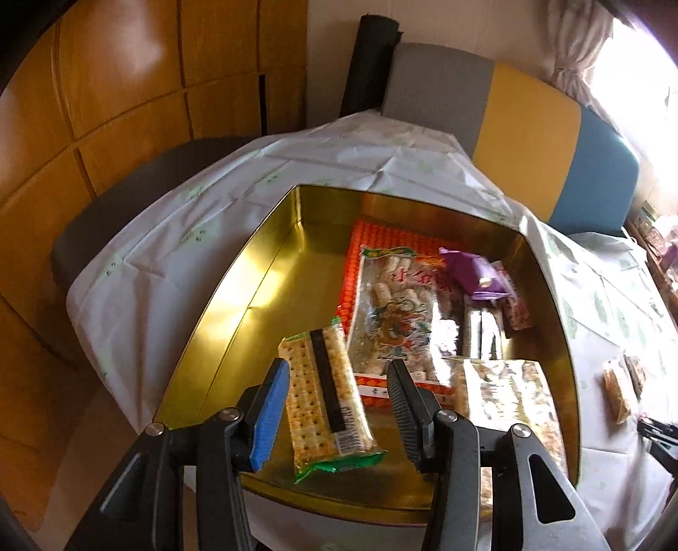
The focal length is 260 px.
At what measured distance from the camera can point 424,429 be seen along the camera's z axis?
69 millimetres

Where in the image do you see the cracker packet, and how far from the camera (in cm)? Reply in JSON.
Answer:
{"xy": [326, 398], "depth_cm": 15.4}

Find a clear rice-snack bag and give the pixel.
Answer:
(394,310)

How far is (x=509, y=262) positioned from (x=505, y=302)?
7.5 centimetres

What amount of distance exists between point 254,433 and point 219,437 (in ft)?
0.037

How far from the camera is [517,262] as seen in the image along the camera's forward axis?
247 mm

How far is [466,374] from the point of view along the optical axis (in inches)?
5.73

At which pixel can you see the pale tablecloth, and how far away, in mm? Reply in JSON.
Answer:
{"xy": [178, 237], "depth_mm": 282}

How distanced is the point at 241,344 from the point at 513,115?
1036 millimetres

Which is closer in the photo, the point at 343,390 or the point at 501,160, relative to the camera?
the point at 343,390

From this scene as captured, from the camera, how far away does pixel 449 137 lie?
66.2 cm

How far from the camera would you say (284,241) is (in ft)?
0.919

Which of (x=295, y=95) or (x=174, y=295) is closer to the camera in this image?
(x=174, y=295)

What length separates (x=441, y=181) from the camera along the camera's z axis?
403mm

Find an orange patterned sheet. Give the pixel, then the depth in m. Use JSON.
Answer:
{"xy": [382, 233], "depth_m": 0.278}

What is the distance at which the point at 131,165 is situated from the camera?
49.1 cm

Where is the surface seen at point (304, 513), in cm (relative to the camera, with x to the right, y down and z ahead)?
(-2.1, 14.0, 12.4)

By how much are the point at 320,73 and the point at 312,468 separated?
150.0 centimetres

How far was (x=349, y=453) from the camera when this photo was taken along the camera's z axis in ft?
0.433

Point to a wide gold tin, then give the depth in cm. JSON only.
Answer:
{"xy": [237, 322], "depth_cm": 20.9}

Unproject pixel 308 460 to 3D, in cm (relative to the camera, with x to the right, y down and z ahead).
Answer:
(-1.7, 9.9, 13.5)

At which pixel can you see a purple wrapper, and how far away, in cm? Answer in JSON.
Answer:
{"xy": [474, 271], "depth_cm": 20.4}

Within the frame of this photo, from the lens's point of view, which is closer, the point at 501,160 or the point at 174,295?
the point at 174,295
